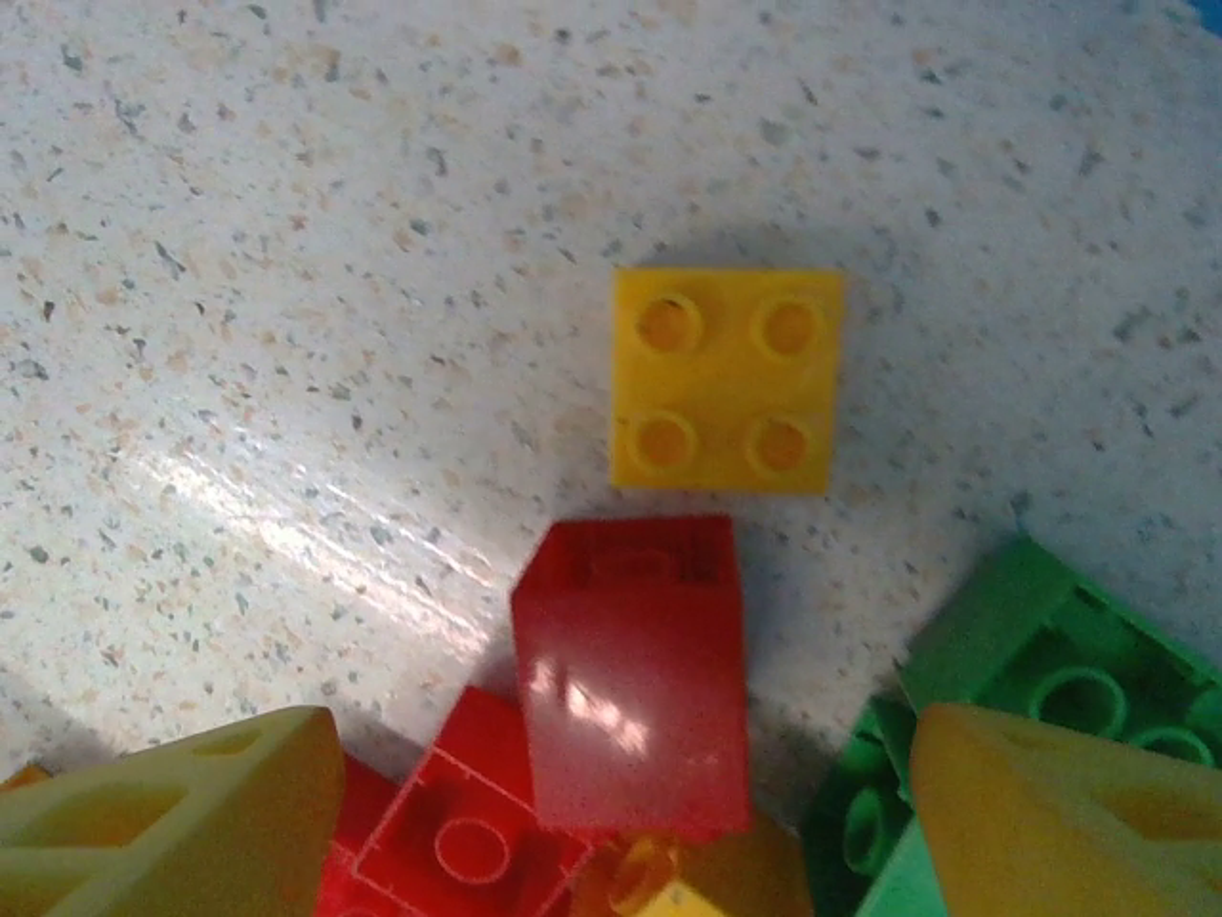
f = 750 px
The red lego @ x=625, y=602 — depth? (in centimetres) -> 10.1 centimetres
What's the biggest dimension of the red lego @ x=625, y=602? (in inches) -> 1.9 inches
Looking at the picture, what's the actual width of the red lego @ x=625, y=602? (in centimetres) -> 3.1 centimetres
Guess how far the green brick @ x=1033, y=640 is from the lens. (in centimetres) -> 10.9 centimetres
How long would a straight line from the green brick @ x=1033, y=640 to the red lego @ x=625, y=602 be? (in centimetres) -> 6.1 centimetres
